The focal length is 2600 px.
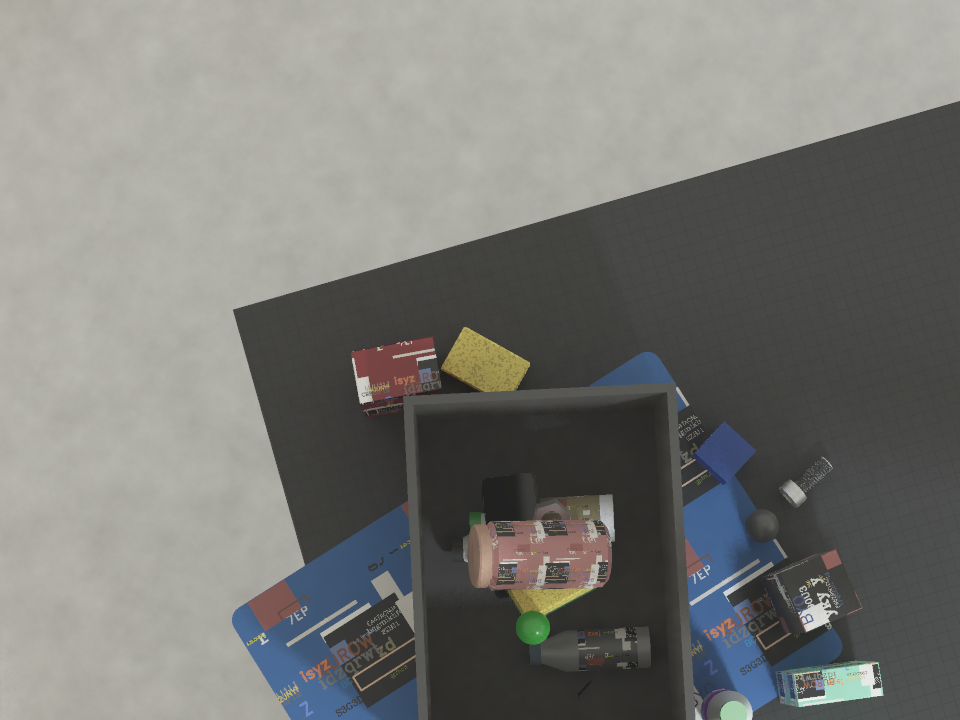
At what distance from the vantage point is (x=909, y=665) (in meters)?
3.040

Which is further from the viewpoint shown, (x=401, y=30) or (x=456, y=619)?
(x=401, y=30)

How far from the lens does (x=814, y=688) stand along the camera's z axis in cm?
286.1

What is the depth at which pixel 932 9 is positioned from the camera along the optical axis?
13.089 feet

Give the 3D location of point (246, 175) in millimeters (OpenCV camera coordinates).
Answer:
(-356, -281, 3962)

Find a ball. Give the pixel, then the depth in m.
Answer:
(761, 526), 3.017 m

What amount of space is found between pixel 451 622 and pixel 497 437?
0.224m

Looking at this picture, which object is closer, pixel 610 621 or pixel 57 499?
pixel 610 621

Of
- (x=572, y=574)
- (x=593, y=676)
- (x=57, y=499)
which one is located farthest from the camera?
(x=57, y=499)

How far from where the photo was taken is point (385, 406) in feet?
9.761

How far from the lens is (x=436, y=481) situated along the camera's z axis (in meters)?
3.059

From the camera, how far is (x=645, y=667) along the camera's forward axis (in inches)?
118.41

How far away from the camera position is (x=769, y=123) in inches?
156.32

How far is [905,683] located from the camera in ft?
9.966

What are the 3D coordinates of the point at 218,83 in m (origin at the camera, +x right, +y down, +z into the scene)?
(-0.400, -0.423, 3.977)

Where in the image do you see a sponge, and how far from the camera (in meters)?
(484, 364), 3.052 meters

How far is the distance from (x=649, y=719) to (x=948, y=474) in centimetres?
45.6

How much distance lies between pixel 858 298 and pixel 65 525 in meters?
1.387

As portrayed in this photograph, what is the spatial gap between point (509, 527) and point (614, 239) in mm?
428
